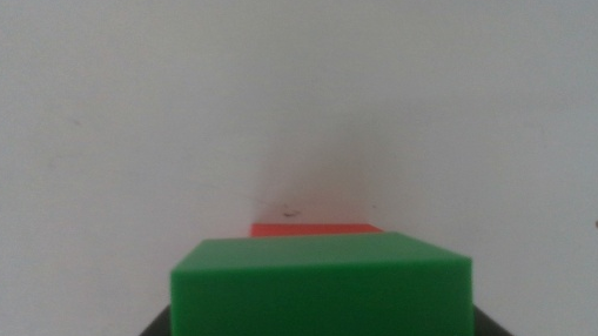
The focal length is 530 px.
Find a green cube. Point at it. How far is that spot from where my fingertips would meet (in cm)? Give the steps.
Where the fingertips would meet: pixel (325, 333), depth: about 11.9 cm
Green cube: pixel (322, 320), depth: about 9.8 cm
Forward = object depth - fingertip depth = 9.8 - 11.9 = -2.1 cm
Right of the fingertips: about -0.1 cm
Down from the fingertips: about -0.7 cm
Total distance = sqrt(forward^2 + right^2 + down^2) = sqrt((-2.1)^2 + (-0.1)^2 + (-0.7)^2) = 2.2 cm
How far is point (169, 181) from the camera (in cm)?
20.5
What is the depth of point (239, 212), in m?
0.208
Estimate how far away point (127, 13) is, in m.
0.201
